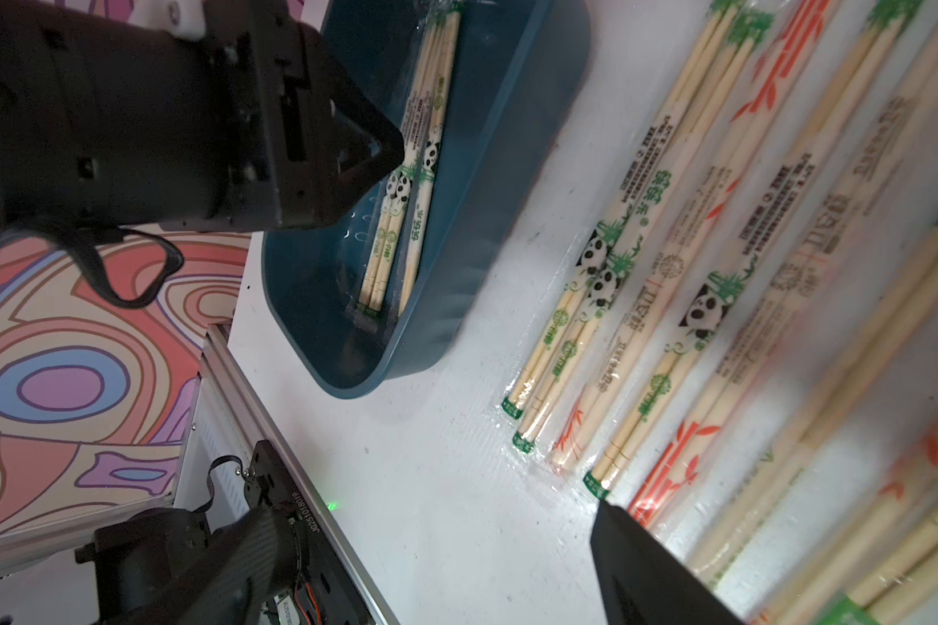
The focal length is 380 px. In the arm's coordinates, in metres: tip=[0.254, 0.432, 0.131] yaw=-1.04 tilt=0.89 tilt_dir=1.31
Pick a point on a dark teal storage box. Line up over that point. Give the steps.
Dark teal storage box: at (522, 51)
Going straight down, the gripper lands at: (601, 451)
Error right in the picture ≈ -0.002 m
Error up in the picture ≈ 0.153 m
Picture right, in the arm's axes = (cos(yaw), sin(yaw)) = (cos(-1.04), sin(-1.04)) = (0.506, -0.862)
Picture up, in the arm's axes = (-sin(yaw), cos(yaw)) = (0.862, 0.506)
Move = error right * picture right + error up * picture up = -0.002 * (0.506, -0.862) + 0.153 * (0.862, 0.506) = (0.131, 0.079) m
Goal = tip + move = (0.254, 0.432) + (0.131, 0.079) = (0.385, 0.511) m
Length of the move = sqrt(0.131^2 + 0.079^2) = 0.153 m
Lined up before the move (within 0.02 m)? 0.153 >= 0.02, so no
